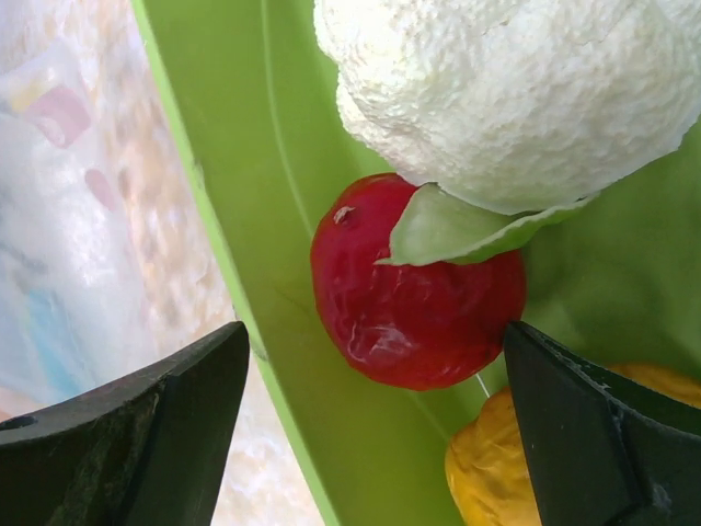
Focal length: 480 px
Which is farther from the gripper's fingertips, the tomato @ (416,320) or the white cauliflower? white cauliflower
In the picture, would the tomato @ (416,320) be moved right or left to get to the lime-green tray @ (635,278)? right
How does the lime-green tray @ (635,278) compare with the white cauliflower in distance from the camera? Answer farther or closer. farther
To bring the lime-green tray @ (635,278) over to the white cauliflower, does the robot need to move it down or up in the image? up
